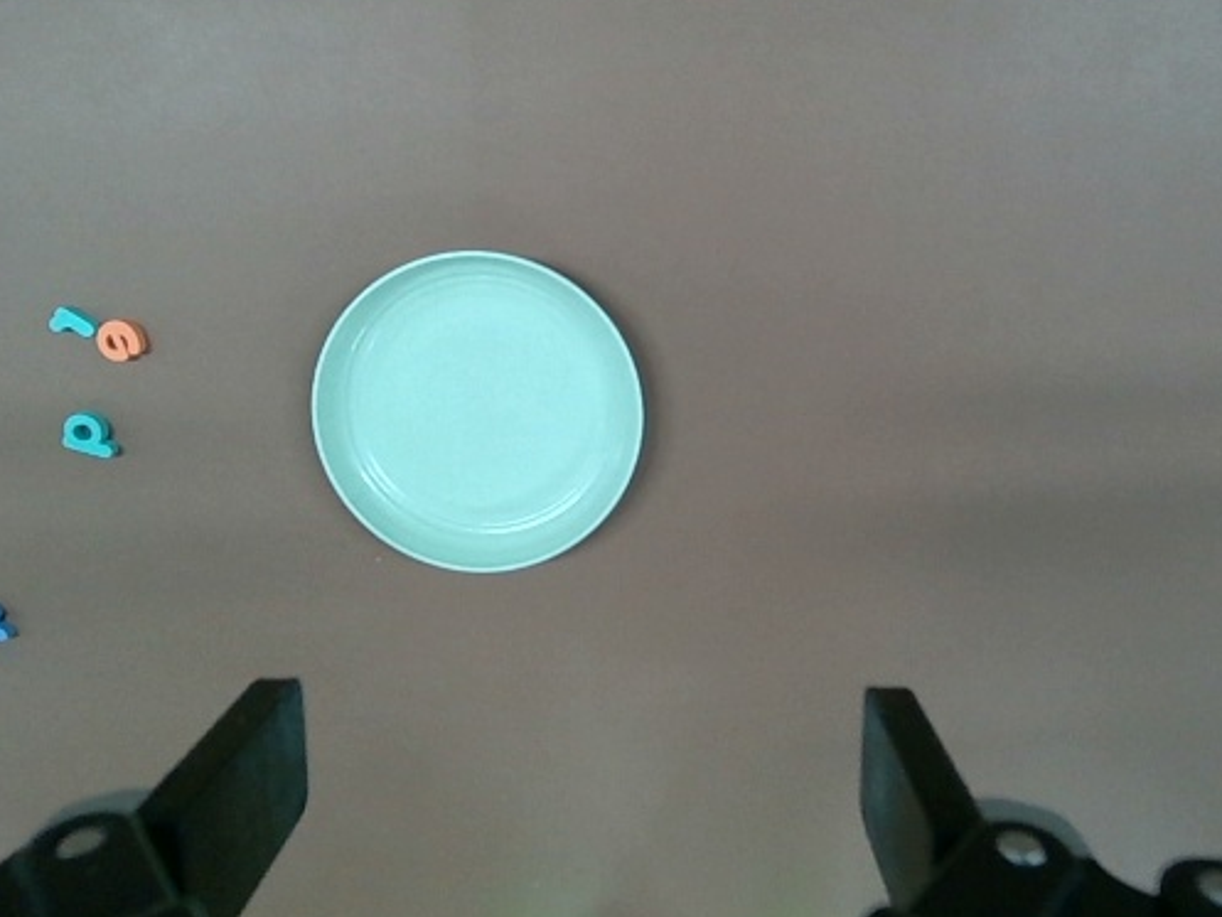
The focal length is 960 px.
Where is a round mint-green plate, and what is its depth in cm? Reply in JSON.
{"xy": [478, 394], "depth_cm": 58.8}
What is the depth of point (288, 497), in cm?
61.0
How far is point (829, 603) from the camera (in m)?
0.617
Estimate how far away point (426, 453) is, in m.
0.595
